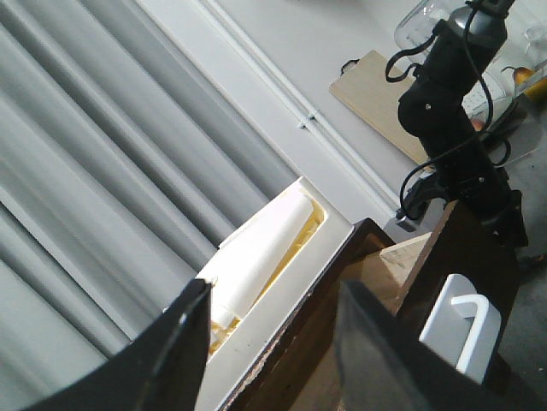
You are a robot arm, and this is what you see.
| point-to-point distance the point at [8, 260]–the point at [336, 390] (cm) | 63 |
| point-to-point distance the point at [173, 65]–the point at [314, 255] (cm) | 84 |
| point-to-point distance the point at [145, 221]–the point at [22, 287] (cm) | 24 |
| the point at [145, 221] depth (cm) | 87 |
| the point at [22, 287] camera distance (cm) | 71 |
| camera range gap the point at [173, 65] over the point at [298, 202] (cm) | 68 |
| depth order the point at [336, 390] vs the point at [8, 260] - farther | point at [8, 260] |
